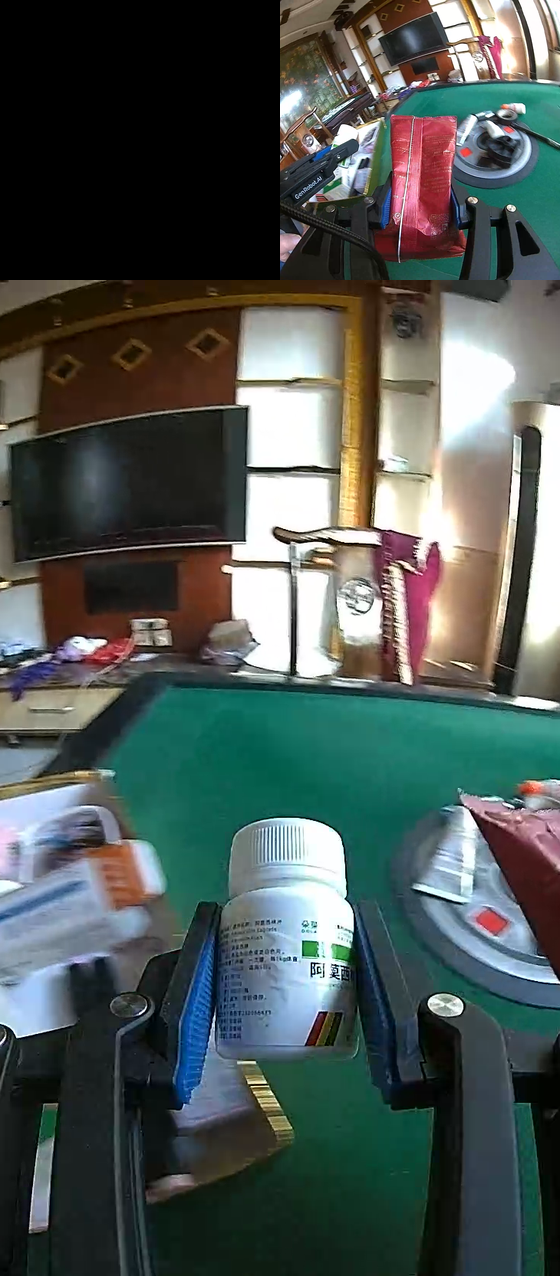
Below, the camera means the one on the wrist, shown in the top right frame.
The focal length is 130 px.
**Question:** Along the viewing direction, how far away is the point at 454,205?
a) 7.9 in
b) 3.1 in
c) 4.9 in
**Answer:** b

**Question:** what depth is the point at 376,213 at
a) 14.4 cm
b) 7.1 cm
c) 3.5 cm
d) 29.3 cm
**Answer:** b

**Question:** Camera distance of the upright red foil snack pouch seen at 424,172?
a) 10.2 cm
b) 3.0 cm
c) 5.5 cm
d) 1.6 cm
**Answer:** a

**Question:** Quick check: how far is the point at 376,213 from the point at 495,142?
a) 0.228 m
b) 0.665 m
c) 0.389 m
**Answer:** a

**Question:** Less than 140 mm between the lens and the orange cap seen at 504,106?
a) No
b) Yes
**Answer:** a

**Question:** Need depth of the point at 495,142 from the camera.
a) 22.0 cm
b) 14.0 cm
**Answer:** a

